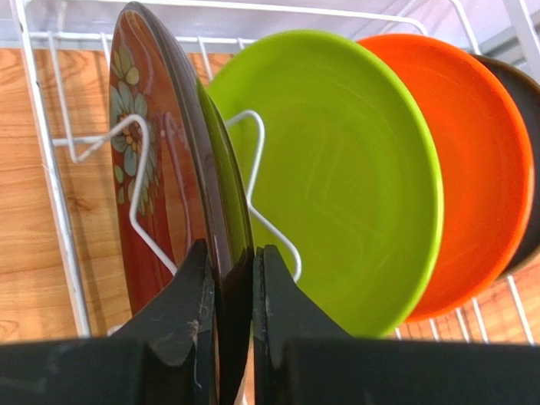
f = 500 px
Query: Find the depth of point column 181, row 129.
A) 4.9 inches
B) 2.2 inches
C) 3.3 inches
Result: A) 4.9 inches
Query: Please tell me the depth of point column 528, row 38 as seen from the camera.
A) 22.3 inches
B) 12.8 inches
Result: B) 12.8 inches
Query: Say how far point column 472, row 66 is from point column 181, row 129.
A) 6.4 inches
B) 3.0 inches
Result: A) 6.4 inches
Query: Point column 89, row 56 is how far from the camera?
A) 16.0 inches
B) 10.7 inches
Result: B) 10.7 inches
Query: how far between point column 480, row 319 and point column 528, row 38
A) 8.2 inches
B) 14.4 inches
Result: A) 8.2 inches
Query: Distance between point column 89, row 56 and point column 431, row 0 please
A) 98.7 inches
B) 21.2 inches
C) 9.8 inches
D) 45.7 inches
Result: C) 9.8 inches
Query: Which is farther from the spot the photo was taken from, point column 431, row 0 or point column 472, row 66?
A) point column 431, row 0
B) point column 472, row 66
Result: A) point column 431, row 0
Query: how about point column 502, row 10, is it farther than 10 inches from the camera
A) Yes
B) No
Result: A) Yes
